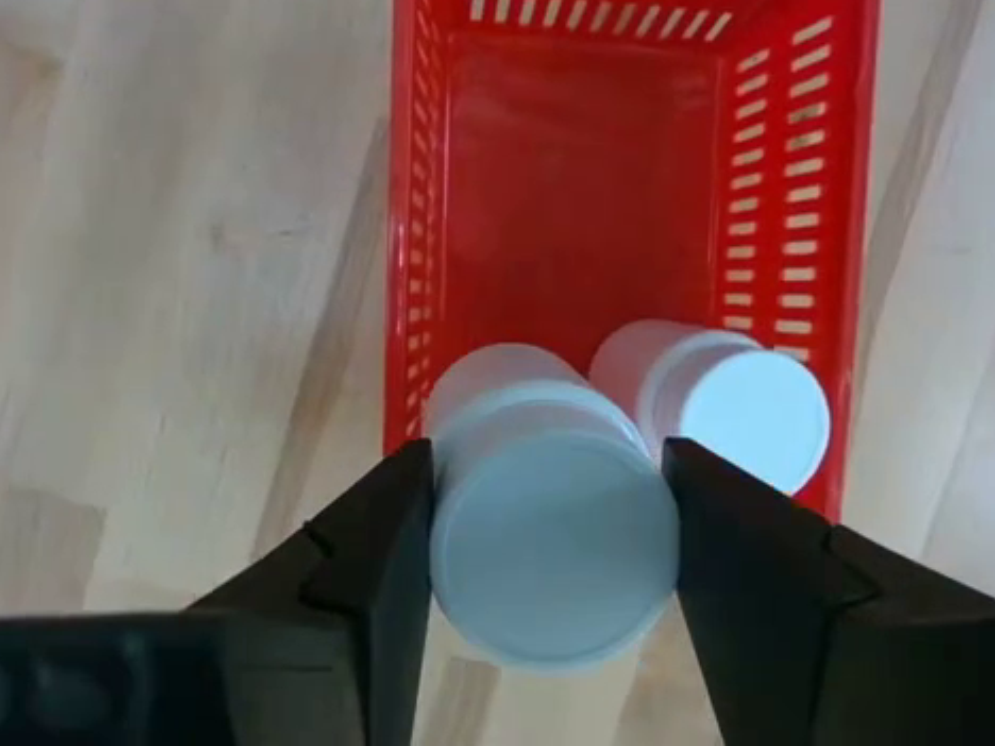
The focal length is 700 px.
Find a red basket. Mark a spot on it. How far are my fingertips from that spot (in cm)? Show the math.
Where the fingertips would meet: at (566, 477), depth ≈ 10.9 cm
Red basket: at (632, 115), depth ≈ 21.1 cm
Forward = object depth − fingertip depth = 21.1 − 10.9 = 10.2 cm
Right of the fingertips ≈ 3.0 cm
Down from the fingertips ≈ -9.3 cm
Distance = √(forward² + right² + down²) = √(10.2² + 3.0² + (-9.3)²) = 14.1 cm
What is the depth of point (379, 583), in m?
0.069
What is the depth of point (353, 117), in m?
0.205
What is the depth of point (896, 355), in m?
0.236
